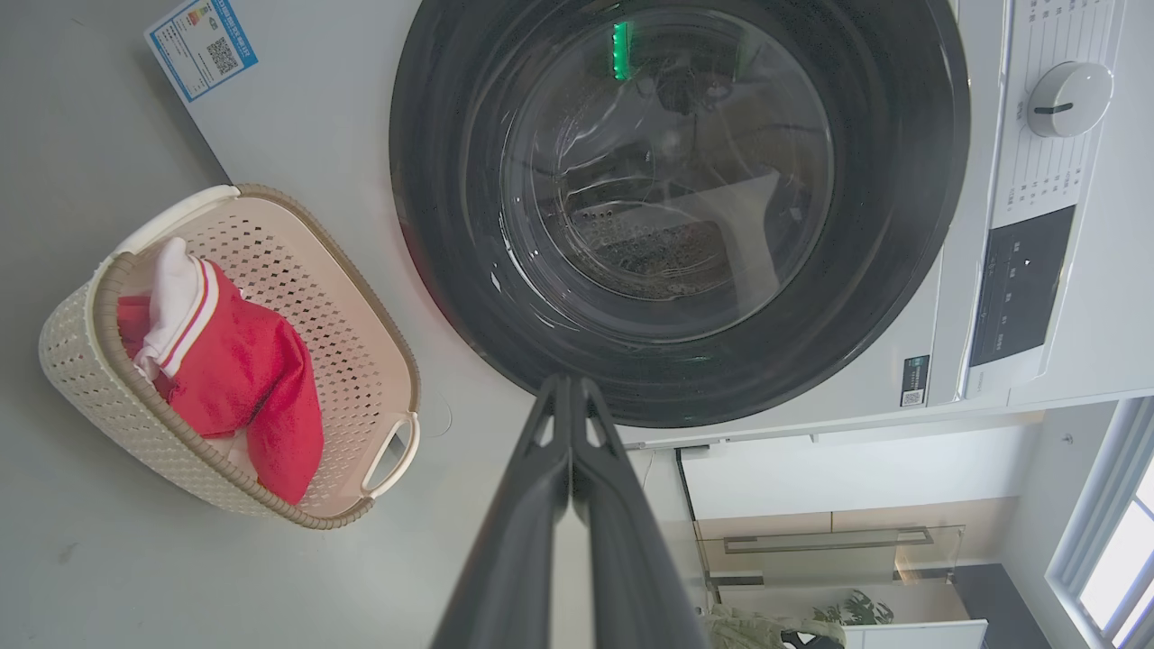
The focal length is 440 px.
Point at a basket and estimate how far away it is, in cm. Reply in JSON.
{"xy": [246, 228], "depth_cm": 37.8}
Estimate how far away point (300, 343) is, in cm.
42.9
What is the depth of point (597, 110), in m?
0.401
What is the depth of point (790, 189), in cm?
39.7
